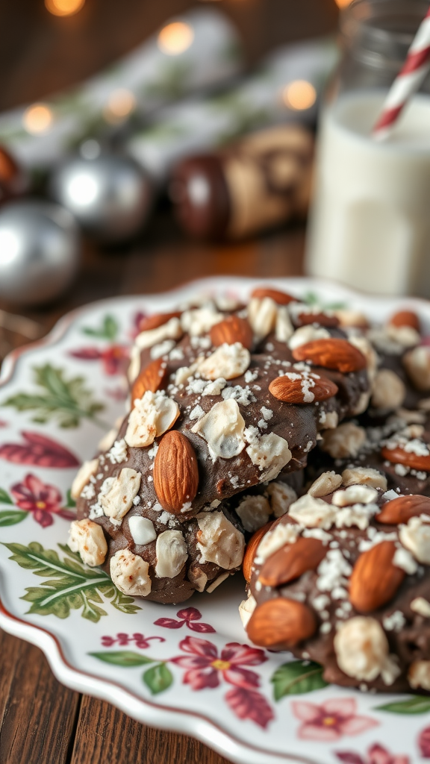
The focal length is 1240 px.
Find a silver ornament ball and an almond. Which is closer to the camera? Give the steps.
Silver ornament ball: pixel (103, 193), depth ~ 51.8 cm
Almond: pixel (175, 472), depth ~ 31.2 cm
Comparison: 31.2 < 51.8
Closer: almond
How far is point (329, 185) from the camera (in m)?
0.50
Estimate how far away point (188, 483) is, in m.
0.31
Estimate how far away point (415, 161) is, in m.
0.46
